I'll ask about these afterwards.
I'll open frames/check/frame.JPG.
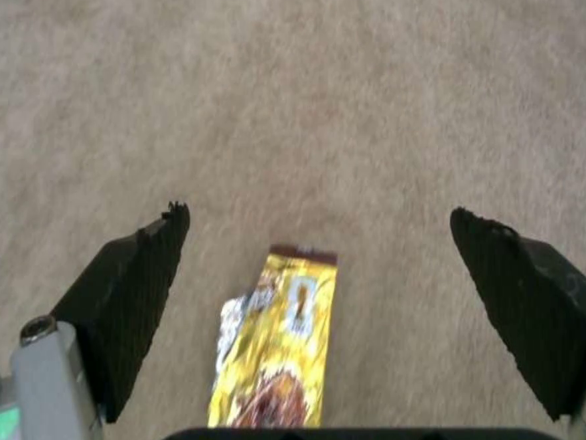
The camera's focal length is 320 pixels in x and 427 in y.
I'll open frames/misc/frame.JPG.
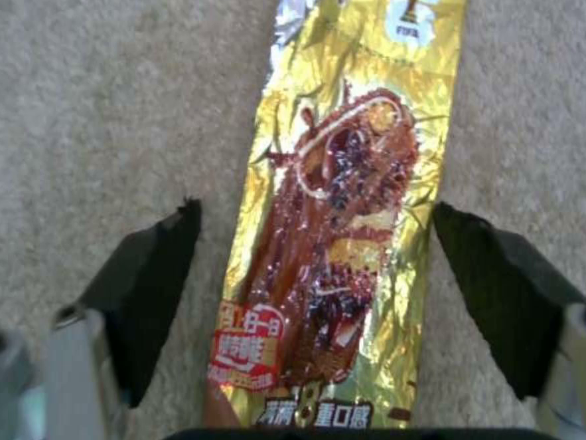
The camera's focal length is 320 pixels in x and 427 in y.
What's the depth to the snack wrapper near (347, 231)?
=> 10.8 centimeters
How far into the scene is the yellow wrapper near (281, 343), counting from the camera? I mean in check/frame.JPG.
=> 21.9 centimeters
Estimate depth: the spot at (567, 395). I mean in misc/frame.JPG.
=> 7.3 centimeters
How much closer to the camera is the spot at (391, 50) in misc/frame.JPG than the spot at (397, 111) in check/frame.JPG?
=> 18.2 centimeters
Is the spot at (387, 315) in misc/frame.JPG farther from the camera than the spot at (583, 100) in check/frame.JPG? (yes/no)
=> No
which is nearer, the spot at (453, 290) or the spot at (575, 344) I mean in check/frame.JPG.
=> The spot at (575, 344)
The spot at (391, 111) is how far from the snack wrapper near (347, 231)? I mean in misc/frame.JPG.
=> 3.8 centimeters
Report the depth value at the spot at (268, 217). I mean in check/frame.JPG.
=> 25.7 centimeters
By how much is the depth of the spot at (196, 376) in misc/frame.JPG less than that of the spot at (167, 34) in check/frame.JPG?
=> 18.4 centimeters
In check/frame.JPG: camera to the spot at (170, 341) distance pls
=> 22.3 centimeters
